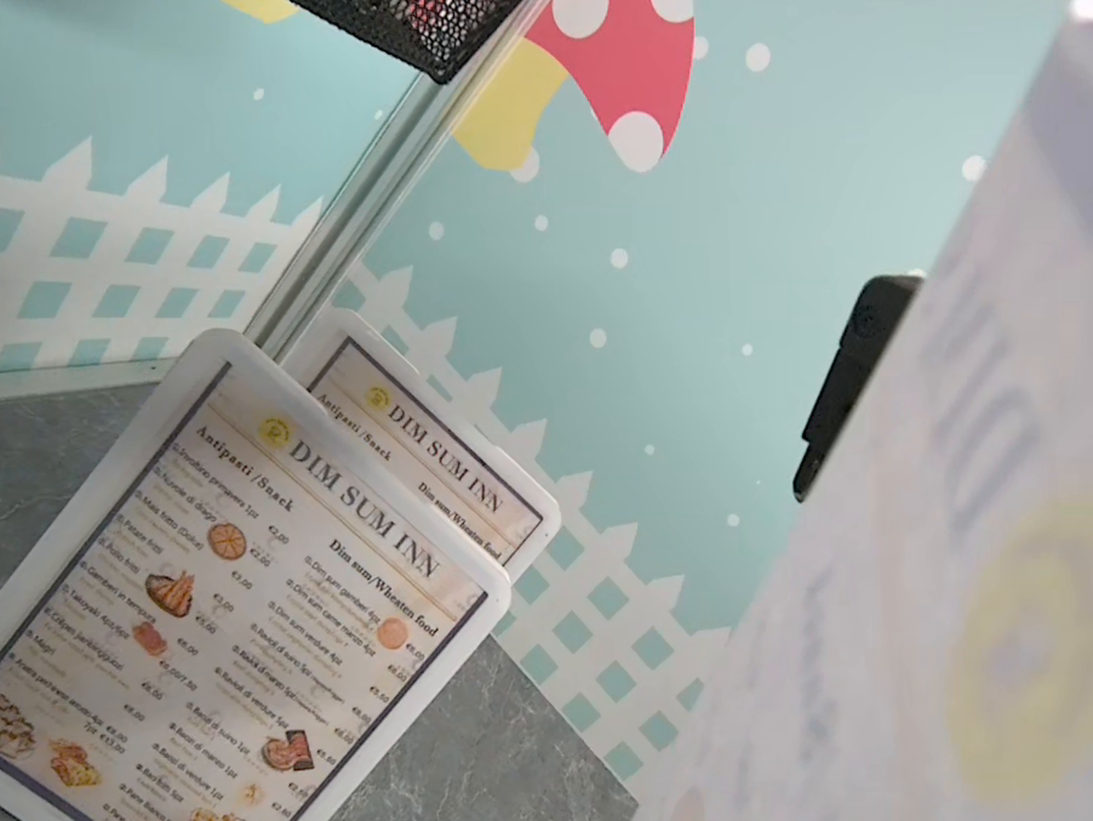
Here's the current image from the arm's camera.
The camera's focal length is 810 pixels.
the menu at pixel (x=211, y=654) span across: 21 centimeters.
